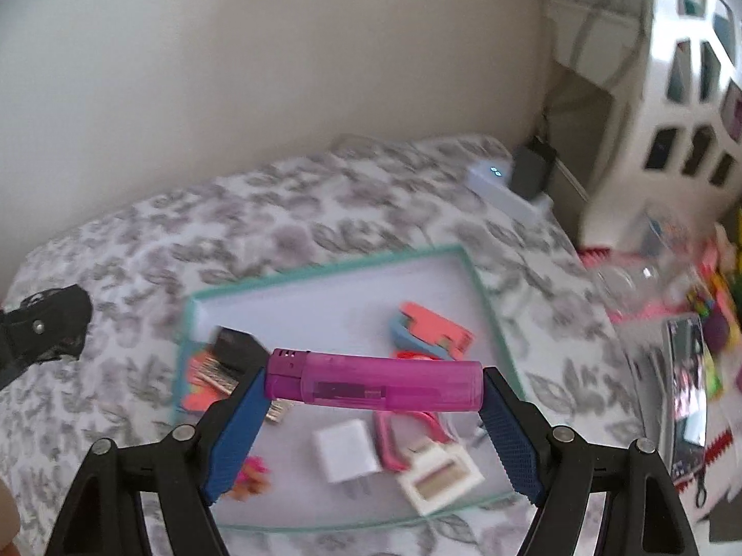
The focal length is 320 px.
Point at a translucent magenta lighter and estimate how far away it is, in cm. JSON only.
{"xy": [375, 381], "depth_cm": 10.7}
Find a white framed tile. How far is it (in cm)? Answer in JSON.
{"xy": [439, 481], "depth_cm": 18.1}
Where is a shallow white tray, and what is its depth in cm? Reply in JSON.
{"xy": [488, 312], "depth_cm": 26.7}
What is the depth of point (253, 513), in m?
0.195
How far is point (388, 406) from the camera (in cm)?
10.7
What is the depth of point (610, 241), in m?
0.321
